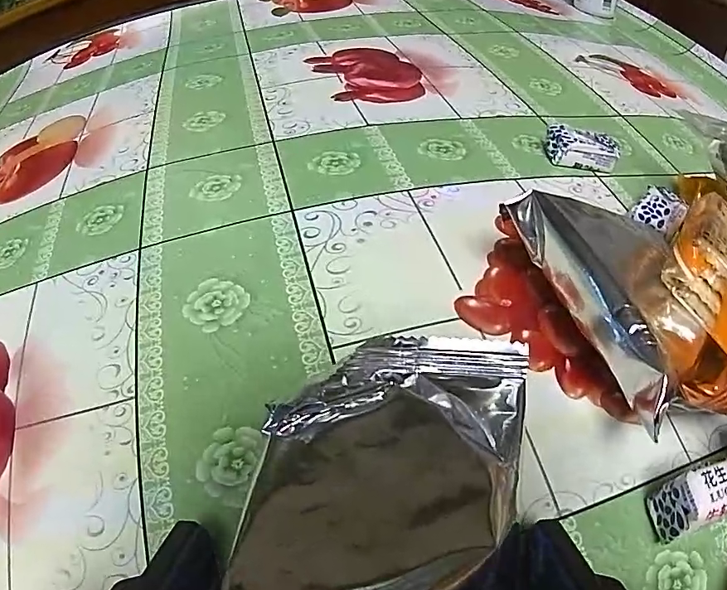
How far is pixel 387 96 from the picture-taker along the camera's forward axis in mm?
268

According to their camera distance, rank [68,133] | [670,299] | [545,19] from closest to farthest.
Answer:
[670,299], [68,133], [545,19]

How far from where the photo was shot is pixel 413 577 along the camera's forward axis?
0.279ft

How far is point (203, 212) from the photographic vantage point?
198mm

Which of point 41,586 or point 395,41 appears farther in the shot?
point 395,41

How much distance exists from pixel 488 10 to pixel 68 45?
38.2 cm

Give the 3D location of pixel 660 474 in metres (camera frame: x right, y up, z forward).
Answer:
(0.086, -0.048, 0.122)

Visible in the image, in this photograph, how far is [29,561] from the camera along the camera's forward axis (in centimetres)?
10.5

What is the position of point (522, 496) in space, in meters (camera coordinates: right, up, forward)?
(0.041, -0.051, 0.120)

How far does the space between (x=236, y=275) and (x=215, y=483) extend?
0.075 meters

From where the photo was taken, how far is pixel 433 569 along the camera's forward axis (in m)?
0.086

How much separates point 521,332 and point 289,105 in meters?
0.178

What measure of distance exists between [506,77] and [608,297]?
0.719 feet

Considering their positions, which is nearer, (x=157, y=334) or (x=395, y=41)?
(x=157, y=334)

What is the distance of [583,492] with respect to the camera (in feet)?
0.394

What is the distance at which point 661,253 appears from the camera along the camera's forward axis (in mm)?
140

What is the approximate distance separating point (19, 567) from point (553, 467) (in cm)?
15.3

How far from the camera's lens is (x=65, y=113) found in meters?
0.287

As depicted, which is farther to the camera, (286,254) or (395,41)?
(395,41)

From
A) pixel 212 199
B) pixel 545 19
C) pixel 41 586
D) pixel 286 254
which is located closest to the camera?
pixel 41 586

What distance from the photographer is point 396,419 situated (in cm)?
11.3

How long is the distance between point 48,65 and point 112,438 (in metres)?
0.411

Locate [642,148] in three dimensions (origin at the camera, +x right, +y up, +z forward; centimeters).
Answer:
(15.1, 8.7, 24.5)
